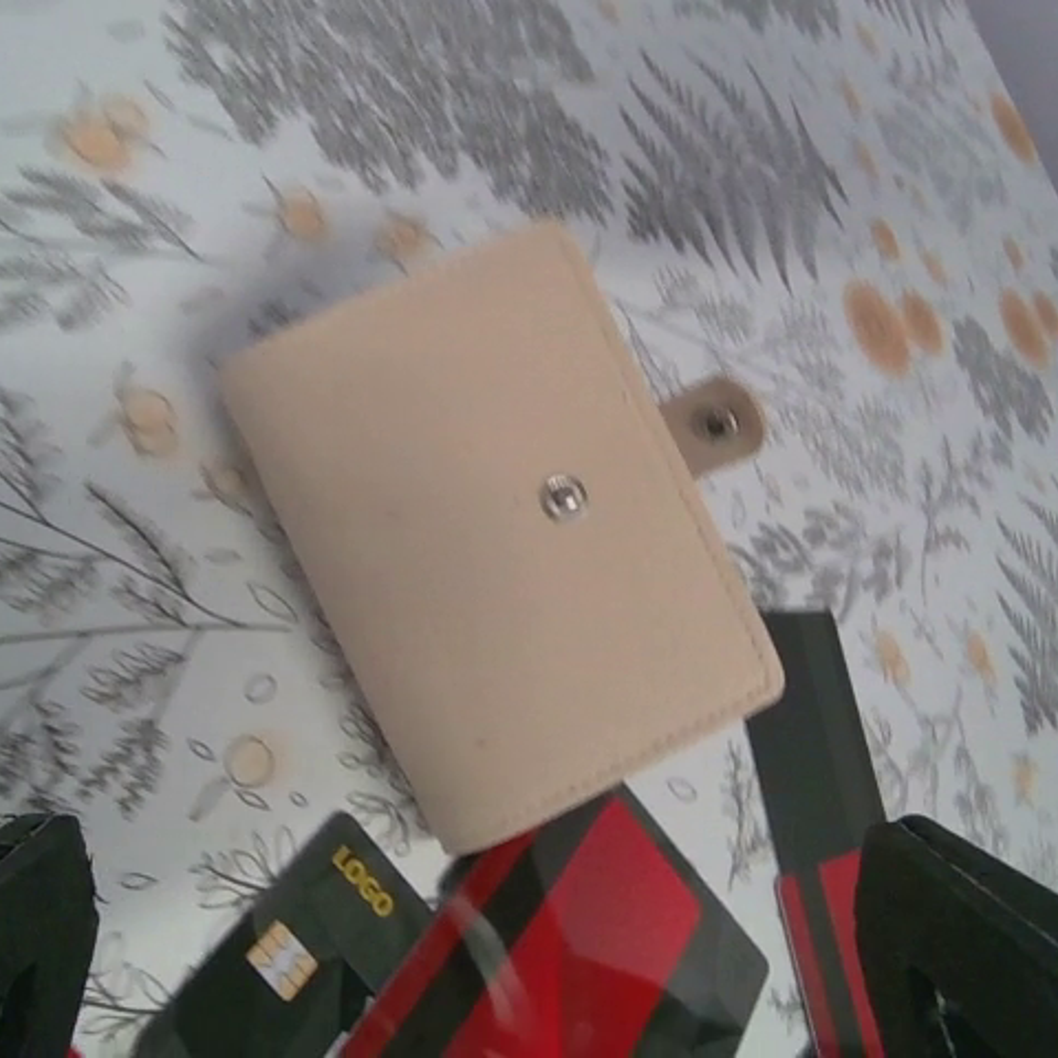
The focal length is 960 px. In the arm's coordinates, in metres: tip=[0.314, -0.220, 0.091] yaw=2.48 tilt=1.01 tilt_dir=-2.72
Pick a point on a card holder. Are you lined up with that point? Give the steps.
Card holder: at (492, 530)
Going straight down, the gripper lands at: (178, 901)
Error right in the picture ≈ 0.040 m
Error up in the picture ≈ 0.064 m
Picture right, in the arm's axes = (cos(yaw), sin(yaw)) = (cos(2.48), sin(2.48)) = (-0.789, 0.614)
Picture up, in the arm's axes = (-sin(yaw), cos(yaw)) = (-0.614, -0.789)
Move = error right × picture right + error up × picture up = 0.040 × (-0.789, 0.614) + 0.064 × (-0.614, -0.789) = (-0.071, -0.026) m
Target = tip + move = (0.314, -0.220) + (-0.071, -0.026) = (0.243, -0.246) m
Distance to move = √((-0.071)² + (-0.026)²) = 0.076 m
Lined up (within 0.02 m)? 0.076 ≥ 0.02, so no
